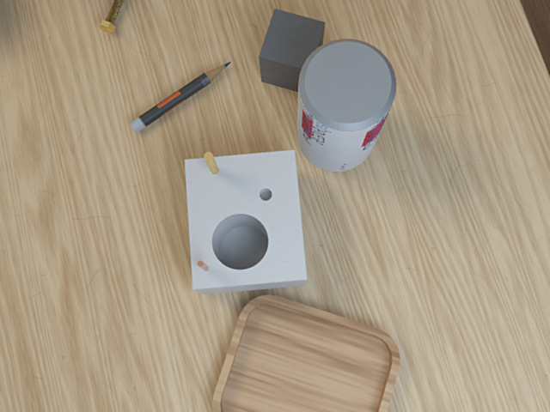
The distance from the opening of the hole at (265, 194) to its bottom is 0.4 inches.
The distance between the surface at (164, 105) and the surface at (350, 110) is 7.4 inches.
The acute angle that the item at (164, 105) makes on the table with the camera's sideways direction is 36 degrees.
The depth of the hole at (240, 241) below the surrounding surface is 2.2 inches.
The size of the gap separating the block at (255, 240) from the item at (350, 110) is 0.5 inches.
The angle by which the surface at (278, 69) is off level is 90 degrees.
